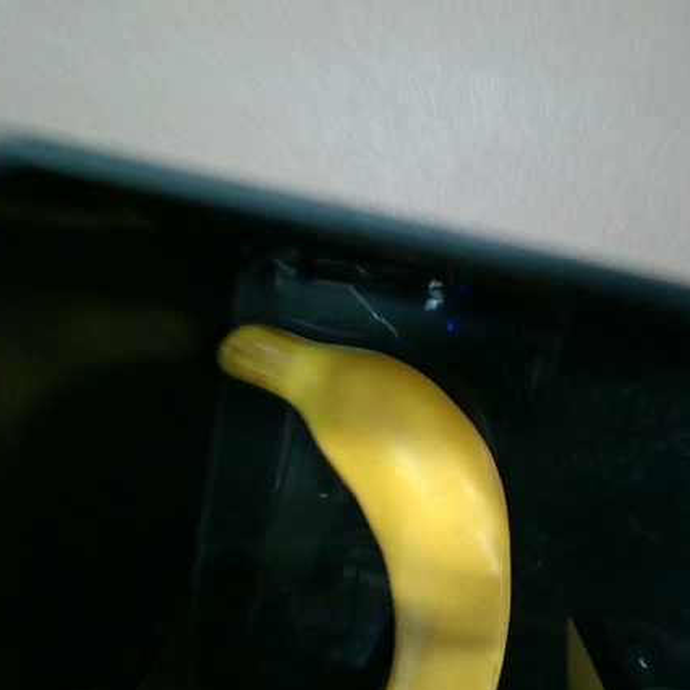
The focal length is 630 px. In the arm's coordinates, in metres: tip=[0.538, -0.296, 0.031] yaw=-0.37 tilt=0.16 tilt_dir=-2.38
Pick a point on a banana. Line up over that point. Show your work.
Banana: at (421, 535)
Spot straight below the gripper: (390, 613)
Error right in the image ≈ 0.009 m
Error up in the image ≈ 0.024 m
Image right, in the arm's axes = (cos(yaw), sin(yaw)) = (cos(-0.37), sin(-0.37)) = (0.932, -0.362)
Image up, in the arm's axes = (-sin(yaw), cos(yaw)) = (0.362, 0.932)
Move = error right · image right + error up · image up = 0.009 · (0.932, -0.362) + 0.024 · (0.362, 0.932) = (0.017, 0.019) m
Target = tip + move = (0.538, -0.296) + (0.017, 0.019) = (0.555, -0.277) m
Length of the move = √(0.017² + 0.019²) = 0.025 m
Lined up to begin with (within 0.02 m)? 0.025 ≥ 0.02, so no
